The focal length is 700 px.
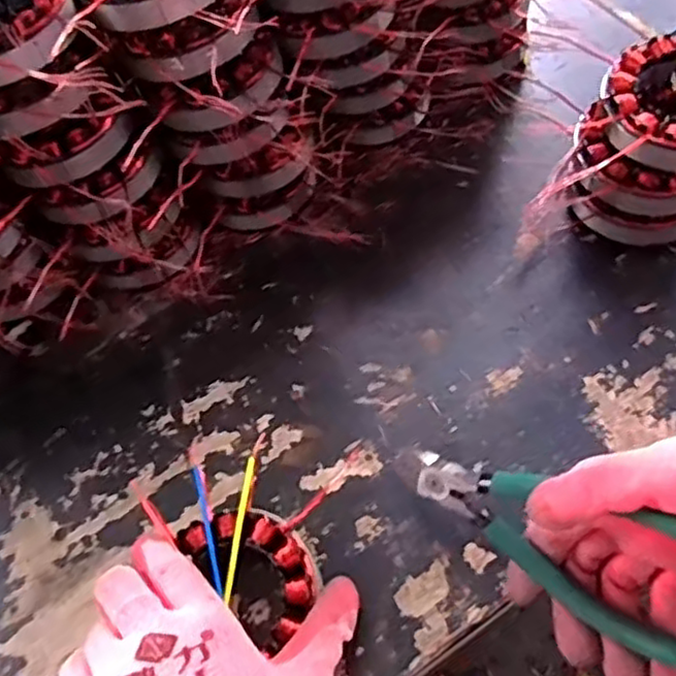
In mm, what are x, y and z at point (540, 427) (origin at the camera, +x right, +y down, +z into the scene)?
(116, 50, 401)

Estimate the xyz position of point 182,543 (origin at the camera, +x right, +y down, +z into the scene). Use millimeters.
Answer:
(-79, 103, 365)

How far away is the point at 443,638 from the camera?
14.05 inches

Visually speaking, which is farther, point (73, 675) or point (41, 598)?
point (41, 598)

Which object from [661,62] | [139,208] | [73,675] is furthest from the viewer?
[139,208]

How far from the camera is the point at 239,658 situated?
0.971 feet

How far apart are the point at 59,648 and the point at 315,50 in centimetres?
37.1

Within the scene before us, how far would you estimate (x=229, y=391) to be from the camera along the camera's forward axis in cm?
44.1

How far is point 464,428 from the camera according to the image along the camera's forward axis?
407mm

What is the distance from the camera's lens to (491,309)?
1.449 feet

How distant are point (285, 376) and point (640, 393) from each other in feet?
0.690

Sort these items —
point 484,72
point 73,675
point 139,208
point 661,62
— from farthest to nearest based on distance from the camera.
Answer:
point 484,72, point 139,208, point 661,62, point 73,675

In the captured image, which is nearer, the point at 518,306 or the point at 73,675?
the point at 73,675

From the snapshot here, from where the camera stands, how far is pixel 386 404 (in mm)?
420

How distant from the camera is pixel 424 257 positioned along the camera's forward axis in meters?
0.467

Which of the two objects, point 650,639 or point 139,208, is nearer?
point 650,639

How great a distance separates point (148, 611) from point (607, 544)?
0.691 feet

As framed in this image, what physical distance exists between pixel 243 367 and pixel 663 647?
0.269m

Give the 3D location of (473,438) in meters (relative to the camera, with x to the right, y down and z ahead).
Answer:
(0.077, 0.056, 0.403)

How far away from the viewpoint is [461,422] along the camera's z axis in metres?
0.409

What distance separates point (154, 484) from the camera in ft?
1.375

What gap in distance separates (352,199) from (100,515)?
0.853ft
